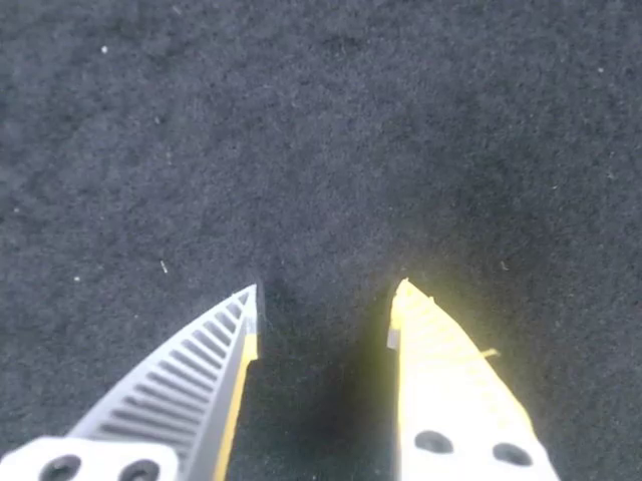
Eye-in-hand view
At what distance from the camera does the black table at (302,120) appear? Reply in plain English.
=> I'd estimate 4.5 inches.
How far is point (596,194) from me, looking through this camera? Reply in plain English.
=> It's roughly 5.1 inches from the lens.
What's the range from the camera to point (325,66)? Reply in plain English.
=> Point (325,66) sits about 4.4 inches away.
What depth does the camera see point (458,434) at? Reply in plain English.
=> Roughly 2.9 inches from the viewpoint.
